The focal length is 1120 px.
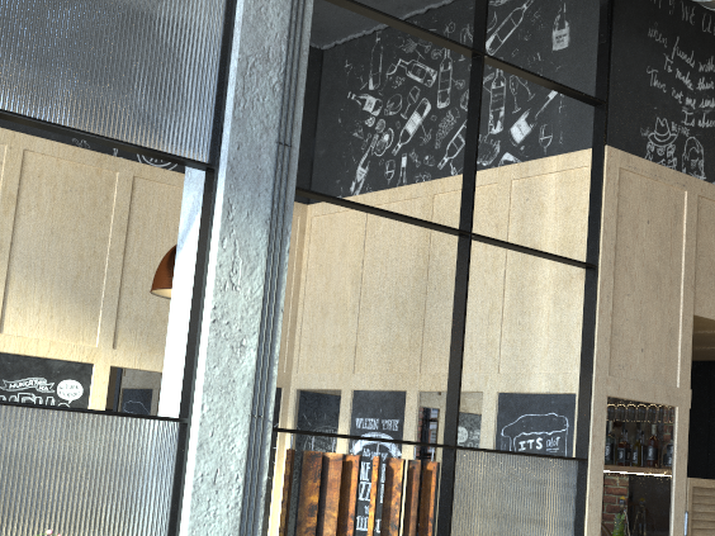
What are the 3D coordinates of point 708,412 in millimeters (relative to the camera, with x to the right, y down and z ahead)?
(2132, 879, 6828)

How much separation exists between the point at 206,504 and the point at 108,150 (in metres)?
2.30

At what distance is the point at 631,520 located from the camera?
3.91m

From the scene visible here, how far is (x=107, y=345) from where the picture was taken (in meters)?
4.62

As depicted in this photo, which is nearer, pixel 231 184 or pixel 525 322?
pixel 231 184

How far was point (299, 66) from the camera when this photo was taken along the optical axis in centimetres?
309

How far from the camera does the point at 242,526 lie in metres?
2.86

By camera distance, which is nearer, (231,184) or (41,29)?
(41,29)

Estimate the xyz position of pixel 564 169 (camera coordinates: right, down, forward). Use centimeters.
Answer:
(76, -36, 410)

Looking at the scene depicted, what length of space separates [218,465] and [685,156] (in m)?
2.36

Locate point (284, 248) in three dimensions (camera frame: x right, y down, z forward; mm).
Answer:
(-197, -51, 3013)

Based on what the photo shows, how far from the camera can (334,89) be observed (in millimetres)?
5369

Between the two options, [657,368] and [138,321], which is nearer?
[657,368]

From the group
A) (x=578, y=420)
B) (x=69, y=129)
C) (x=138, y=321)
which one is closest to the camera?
(x=69, y=129)

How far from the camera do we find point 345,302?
16.4 feet

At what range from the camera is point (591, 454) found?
3.79m

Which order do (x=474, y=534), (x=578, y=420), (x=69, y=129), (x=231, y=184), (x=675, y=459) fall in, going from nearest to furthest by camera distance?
(x=69, y=129)
(x=231, y=184)
(x=474, y=534)
(x=578, y=420)
(x=675, y=459)

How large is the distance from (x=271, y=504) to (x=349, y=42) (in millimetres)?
2199

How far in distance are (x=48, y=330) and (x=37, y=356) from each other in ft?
0.38

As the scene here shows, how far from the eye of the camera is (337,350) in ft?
16.3

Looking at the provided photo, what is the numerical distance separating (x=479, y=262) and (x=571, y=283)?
479mm

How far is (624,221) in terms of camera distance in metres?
4.01

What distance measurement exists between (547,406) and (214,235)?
5.28 feet
